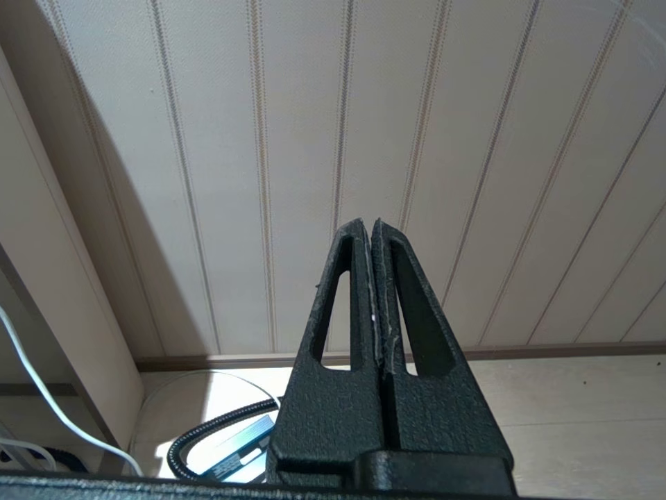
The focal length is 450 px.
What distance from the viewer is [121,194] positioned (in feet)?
2.65

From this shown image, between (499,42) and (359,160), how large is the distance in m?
0.28

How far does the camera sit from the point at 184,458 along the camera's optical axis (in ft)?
3.10

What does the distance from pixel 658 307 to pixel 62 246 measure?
51.83 inches

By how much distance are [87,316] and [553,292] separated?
1.00 m

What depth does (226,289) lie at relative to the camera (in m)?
0.99

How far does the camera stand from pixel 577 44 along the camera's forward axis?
25.97 inches

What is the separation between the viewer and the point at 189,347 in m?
1.13

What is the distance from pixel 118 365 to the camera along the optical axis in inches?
37.71

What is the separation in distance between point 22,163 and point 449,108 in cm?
64.7

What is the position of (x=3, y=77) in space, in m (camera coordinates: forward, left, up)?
(0.594, 0.444, 0.232)

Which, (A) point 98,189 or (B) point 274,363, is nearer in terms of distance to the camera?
(A) point 98,189

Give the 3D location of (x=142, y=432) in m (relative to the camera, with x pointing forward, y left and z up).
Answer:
(1.031, 0.442, -0.423)

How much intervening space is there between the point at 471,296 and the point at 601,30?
586mm

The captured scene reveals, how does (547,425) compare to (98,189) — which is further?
(547,425)

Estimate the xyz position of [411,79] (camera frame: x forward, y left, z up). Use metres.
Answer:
(0.690, -0.121, 0.263)

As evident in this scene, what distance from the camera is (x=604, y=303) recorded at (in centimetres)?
108.7

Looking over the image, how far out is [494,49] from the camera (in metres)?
0.66

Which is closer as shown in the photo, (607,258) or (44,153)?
(44,153)

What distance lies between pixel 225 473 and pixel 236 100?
730 millimetres

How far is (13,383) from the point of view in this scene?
105.2 cm
